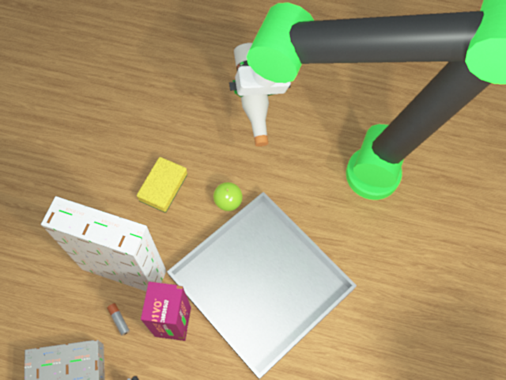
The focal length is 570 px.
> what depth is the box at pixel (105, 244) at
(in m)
1.02
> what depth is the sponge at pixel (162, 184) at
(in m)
1.35
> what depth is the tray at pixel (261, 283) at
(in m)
1.29
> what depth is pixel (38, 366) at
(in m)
1.16
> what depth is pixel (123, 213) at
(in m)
1.36
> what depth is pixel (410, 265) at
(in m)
1.31
